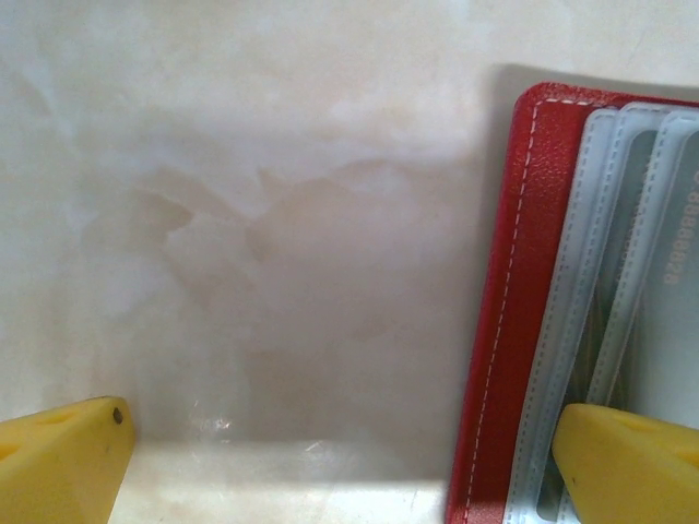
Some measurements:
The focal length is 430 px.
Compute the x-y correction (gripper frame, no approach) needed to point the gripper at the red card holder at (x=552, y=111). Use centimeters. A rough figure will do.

4 cm right / 6 cm up.

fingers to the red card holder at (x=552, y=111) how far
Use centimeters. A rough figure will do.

Approximately 8 cm.

